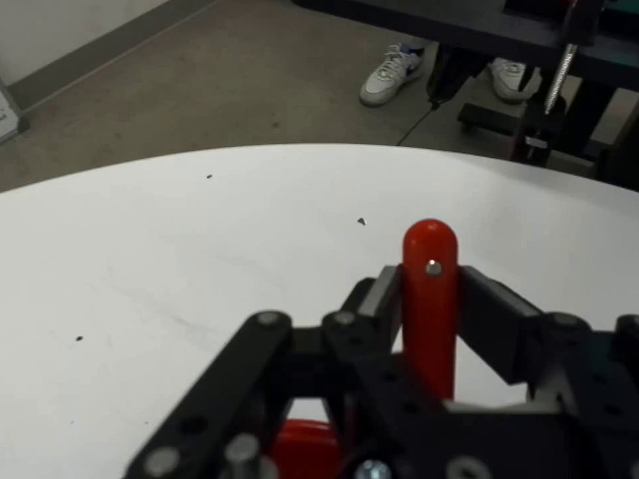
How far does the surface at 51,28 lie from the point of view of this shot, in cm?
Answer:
Around 157.9 cm
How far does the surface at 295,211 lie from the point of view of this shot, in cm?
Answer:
Around 30.1 cm
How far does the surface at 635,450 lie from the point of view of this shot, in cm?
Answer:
Around 7.1 cm
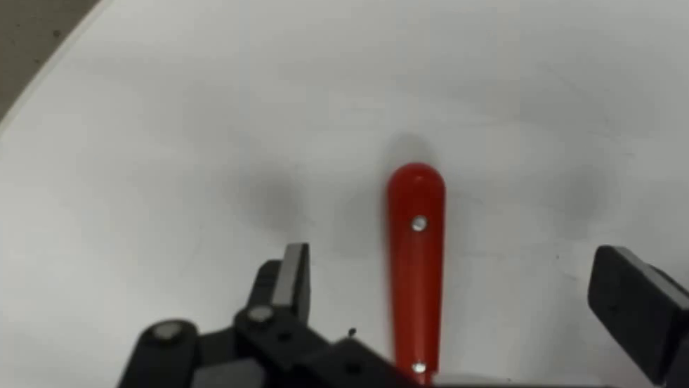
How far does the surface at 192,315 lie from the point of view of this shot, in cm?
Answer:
Around 17.4 cm
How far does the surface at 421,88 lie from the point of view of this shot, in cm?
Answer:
Around 15.3 cm
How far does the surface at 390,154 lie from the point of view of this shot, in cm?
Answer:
Around 15.9 cm
